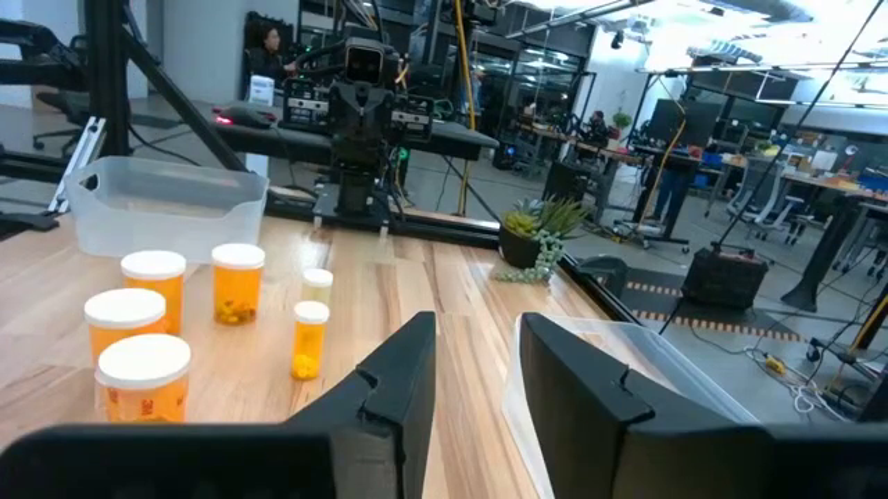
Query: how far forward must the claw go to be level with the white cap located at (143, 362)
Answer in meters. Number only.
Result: 0.120
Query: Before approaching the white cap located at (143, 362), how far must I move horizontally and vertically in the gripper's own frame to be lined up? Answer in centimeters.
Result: left by 18.0 and down by 9.2
